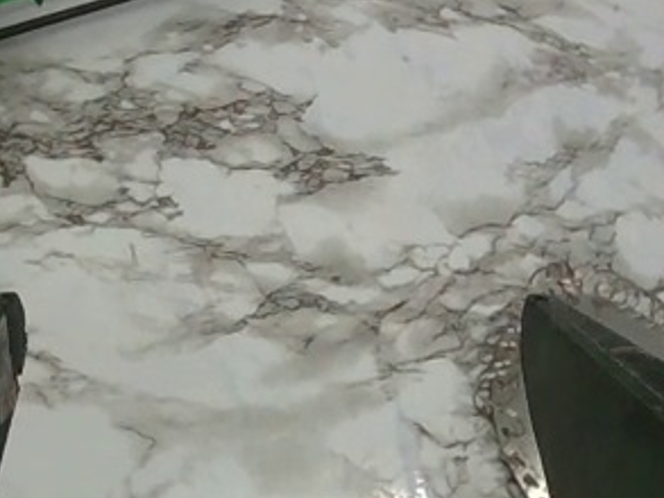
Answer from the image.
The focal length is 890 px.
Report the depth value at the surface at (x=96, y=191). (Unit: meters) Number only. 0.378
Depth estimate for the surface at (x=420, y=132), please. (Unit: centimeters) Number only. 48.1
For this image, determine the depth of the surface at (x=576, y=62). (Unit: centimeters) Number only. 57.6
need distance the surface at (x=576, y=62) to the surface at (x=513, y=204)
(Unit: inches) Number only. 5.7
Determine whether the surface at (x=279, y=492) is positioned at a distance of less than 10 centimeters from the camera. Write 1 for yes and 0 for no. 0
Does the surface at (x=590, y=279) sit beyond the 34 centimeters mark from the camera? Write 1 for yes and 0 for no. 1
